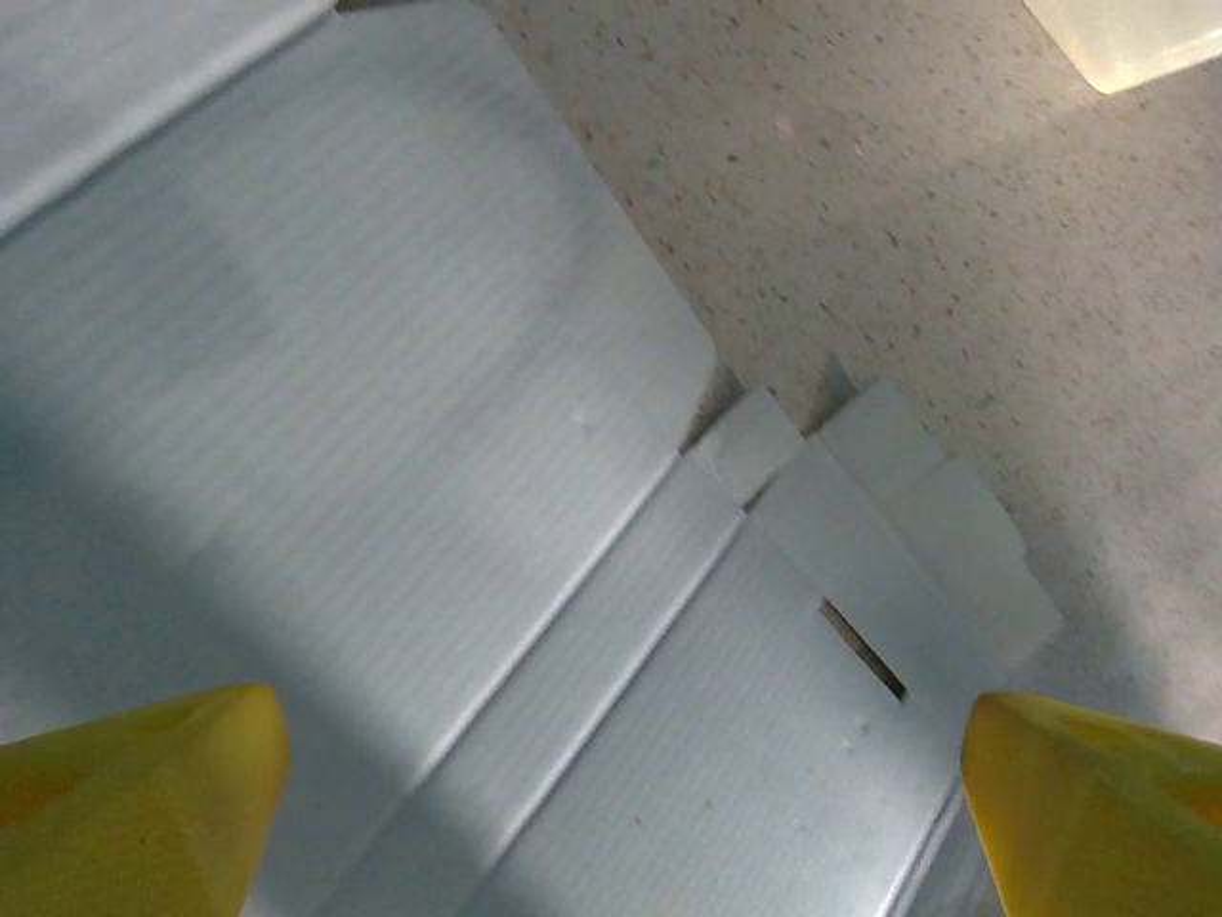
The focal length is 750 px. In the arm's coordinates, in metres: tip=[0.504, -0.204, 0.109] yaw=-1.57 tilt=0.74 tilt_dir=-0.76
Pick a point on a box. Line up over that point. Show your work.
Box: at (480, 480)
Where the gripper would land: (413, 617)
Error right in the picture ≈ 0.015 m
Error up in the picture ≈ 0.032 m
Picture right, in the arm's axes = (cos(yaw), sin(yaw)) = (cos(-1.57), sin(-1.57)) = (0.001, -1.000)
Picture up, in the arm's axes = (-sin(yaw), cos(yaw)) = (1.000, 0.001)
Move = error right × picture right + error up × picture up = 0.015 × (0.001, -1.000) + 0.032 × (1.000, 0.001) = (0.032, -0.015) m
New position = tip + move = (0.504, -0.204) + (0.032, -0.015) = (0.536, -0.219) m
Length of the move = √(0.032² + (-0.015)²) = 0.035 m
Lined up already (within 0.02 m)? 0.035 ≥ 0.02, so no
